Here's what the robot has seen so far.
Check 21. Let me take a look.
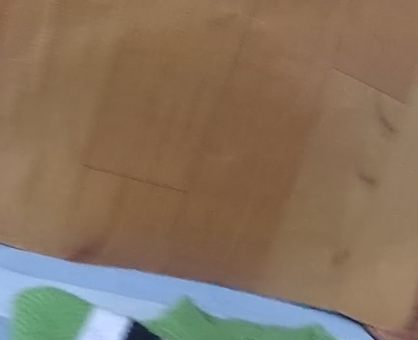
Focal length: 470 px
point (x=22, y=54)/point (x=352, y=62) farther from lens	point (x=352, y=62)
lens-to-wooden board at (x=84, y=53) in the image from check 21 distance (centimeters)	33.1
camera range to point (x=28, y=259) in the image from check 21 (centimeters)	33.2
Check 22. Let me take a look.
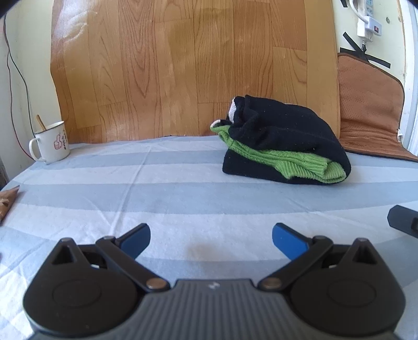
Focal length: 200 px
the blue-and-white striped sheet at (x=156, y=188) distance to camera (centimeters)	24.9
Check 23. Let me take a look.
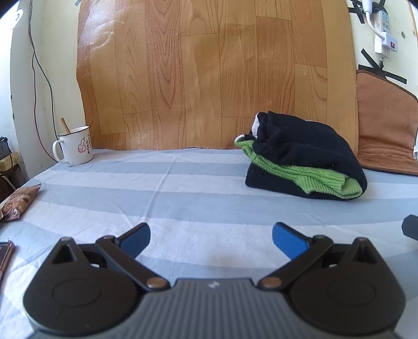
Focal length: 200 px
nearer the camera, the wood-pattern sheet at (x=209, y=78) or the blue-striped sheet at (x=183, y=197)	blue-striped sheet
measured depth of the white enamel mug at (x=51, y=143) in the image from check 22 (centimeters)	32.4
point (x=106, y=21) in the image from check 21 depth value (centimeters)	32.8
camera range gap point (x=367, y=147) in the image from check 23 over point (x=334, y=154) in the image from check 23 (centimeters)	17.5
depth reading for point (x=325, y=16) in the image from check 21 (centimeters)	37.2
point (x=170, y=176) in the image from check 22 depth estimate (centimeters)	27.5
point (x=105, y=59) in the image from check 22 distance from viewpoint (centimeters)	34.7
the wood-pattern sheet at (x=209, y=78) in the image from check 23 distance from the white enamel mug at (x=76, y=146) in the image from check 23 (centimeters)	35.0
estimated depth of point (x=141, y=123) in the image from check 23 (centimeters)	46.5
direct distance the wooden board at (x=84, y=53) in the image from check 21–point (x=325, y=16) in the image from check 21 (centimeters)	19.4
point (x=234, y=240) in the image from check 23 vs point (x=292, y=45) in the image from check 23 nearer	point (x=234, y=240) in the image from check 23
